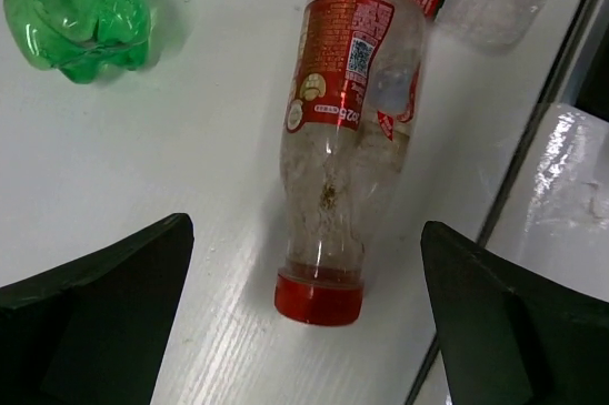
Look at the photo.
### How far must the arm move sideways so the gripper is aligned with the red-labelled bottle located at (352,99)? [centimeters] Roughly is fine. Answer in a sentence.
The lateral shift required before the jaws line up with the red-labelled bottle located at (352,99) is 2 cm to the right.

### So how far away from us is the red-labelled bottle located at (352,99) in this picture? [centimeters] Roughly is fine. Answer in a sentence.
The distance between the camera and the red-labelled bottle located at (352,99) comes out to 18 cm.

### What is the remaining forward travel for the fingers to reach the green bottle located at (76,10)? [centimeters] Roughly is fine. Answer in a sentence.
The approach depth from the fingertips to the green bottle located at (76,10) is about 10 cm.

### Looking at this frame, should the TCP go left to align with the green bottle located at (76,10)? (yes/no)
yes

